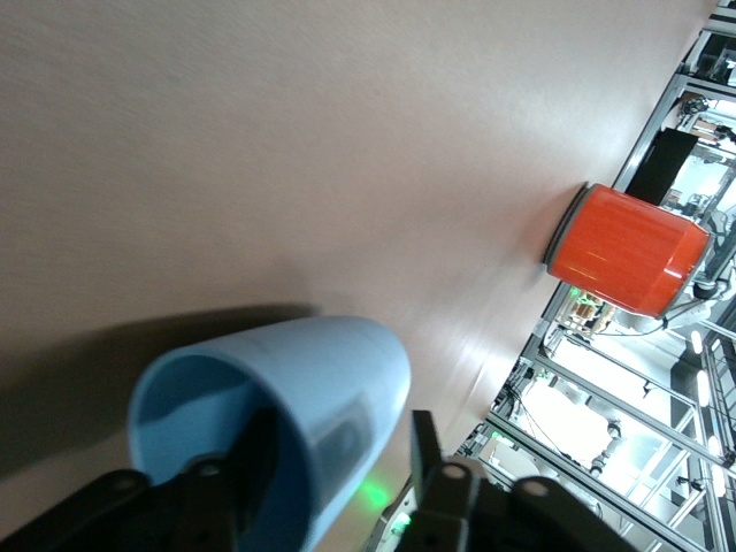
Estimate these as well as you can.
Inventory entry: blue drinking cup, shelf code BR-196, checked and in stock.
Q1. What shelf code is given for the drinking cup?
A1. BR-196

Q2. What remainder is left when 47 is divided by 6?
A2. The remainder is 5, because 6 times 7 is 42.

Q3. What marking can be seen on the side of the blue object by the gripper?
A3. It has a faint, slightly darker four-sided patch on its side.

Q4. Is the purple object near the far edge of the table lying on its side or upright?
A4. It's orange-red, not purple, and stands upright.

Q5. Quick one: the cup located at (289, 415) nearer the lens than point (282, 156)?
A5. Yes

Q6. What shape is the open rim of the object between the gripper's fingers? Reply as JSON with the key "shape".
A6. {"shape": "round"}

